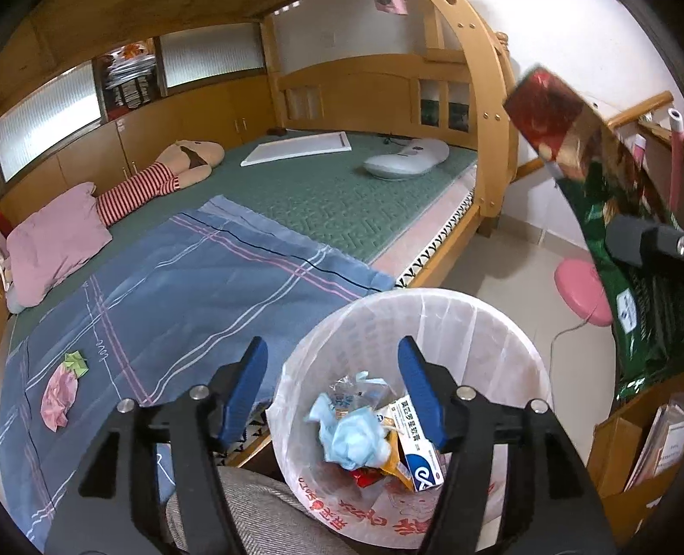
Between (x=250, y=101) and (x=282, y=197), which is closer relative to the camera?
(x=282, y=197)

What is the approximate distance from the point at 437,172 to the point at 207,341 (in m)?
0.786

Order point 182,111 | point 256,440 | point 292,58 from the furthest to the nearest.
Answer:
point 292,58, point 182,111, point 256,440

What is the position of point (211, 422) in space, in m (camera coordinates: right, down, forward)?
(-0.039, 0.044, 0.064)

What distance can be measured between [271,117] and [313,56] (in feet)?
1.794

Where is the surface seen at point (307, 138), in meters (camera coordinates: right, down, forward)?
(-0.183, -0.755, 1.300)

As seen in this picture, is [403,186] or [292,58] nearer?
[403,186]

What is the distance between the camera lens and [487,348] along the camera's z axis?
0.281 m

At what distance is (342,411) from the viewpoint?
28.2cm

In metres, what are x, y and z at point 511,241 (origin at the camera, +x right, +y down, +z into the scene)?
(0.808, -0.171, 1.074)

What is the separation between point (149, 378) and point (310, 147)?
1.143 meters

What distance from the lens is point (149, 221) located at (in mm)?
742

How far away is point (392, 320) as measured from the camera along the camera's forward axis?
1.064ft

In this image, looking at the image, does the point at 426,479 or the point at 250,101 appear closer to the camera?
the point at 426,479

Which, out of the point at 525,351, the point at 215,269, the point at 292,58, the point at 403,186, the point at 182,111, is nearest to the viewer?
the point at 525,351

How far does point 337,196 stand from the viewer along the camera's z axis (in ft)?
2.226

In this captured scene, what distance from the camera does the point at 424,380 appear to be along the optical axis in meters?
0.087

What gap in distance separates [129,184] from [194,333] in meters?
0.978

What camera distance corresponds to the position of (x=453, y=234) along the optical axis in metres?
0.572

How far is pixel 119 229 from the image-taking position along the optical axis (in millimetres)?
747

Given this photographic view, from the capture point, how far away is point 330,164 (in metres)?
0.908

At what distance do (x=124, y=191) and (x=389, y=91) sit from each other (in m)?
1.291

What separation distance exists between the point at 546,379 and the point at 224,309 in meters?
0.444
